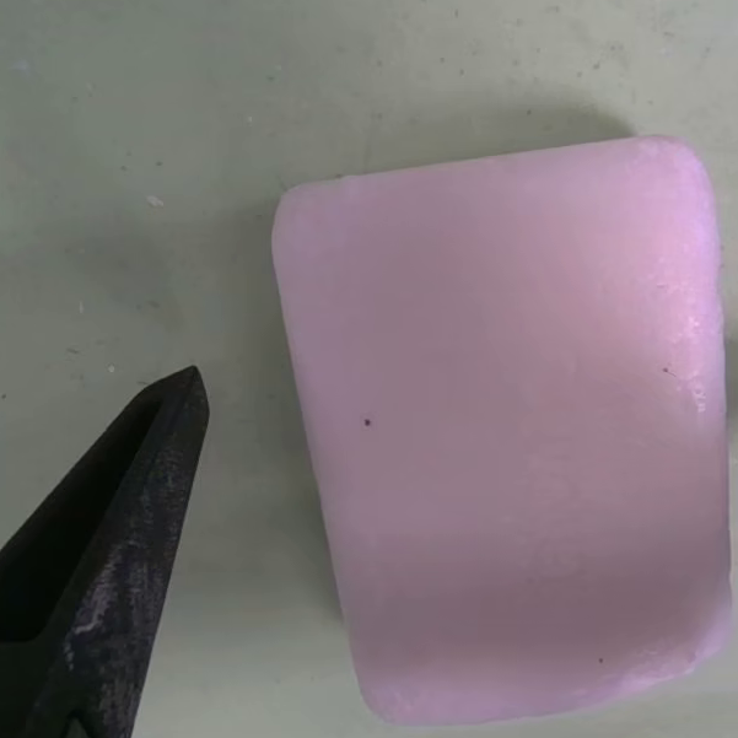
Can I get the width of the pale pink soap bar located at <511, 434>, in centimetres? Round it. about 6 centimetres
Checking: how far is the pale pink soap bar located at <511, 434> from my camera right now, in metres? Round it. about 0.11 metres
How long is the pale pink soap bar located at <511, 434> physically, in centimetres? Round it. about 8 centimetres
